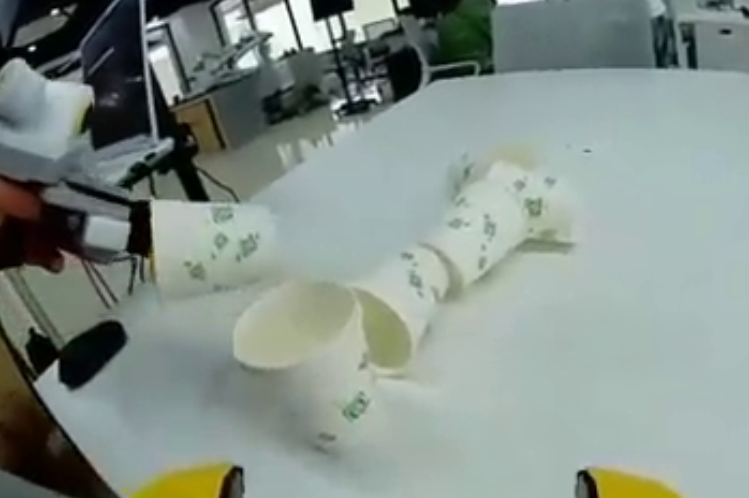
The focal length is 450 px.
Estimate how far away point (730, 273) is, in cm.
30.2
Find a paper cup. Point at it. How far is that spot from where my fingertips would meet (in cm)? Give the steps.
Where the fingertips would meet: pixel (443, 440), depth ~ 12.8 cm
Paper cup: pixel (301, 335), depth ~ 25.4 cm
Ahead = object depth - fingertip depth = 25.4 - 12.8 = 12.6 cm
Right of the fingertips ~ -7.1 cm
Down from the fingertips ~ -0.9 cm
Straight-line distance = sqrt(ahead**2 + right**2 + down**2) = sqrt(12.6**2 + (-7.1)**2 + (-0.9)**2) = 14.5 cm
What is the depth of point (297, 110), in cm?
509.7
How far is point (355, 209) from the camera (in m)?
0.577
